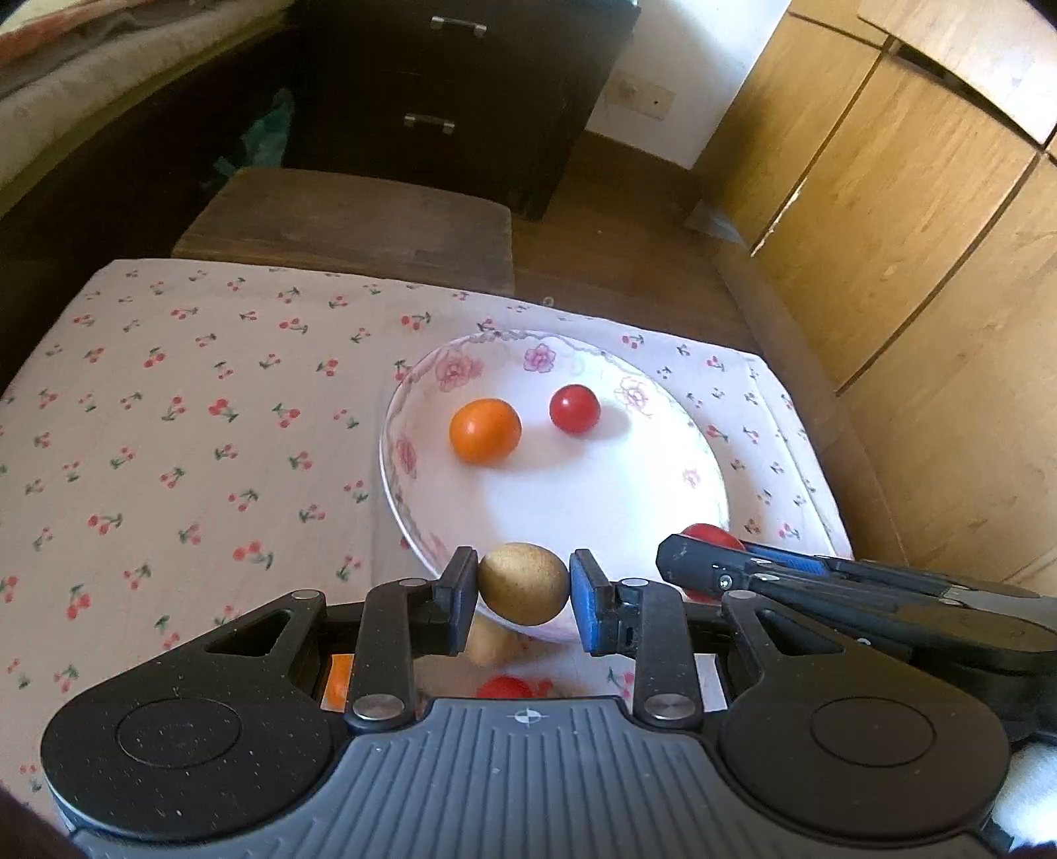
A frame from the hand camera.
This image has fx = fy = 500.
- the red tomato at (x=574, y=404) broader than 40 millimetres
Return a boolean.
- false
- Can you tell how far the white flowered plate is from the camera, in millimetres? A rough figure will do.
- 277 millimetres
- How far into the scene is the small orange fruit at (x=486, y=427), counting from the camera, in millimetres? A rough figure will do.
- 243 millimetres
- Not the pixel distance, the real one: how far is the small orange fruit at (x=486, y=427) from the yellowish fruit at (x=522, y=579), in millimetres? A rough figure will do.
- 115 millimetres
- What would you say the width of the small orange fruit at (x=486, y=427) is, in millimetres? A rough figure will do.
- 37 millimetres
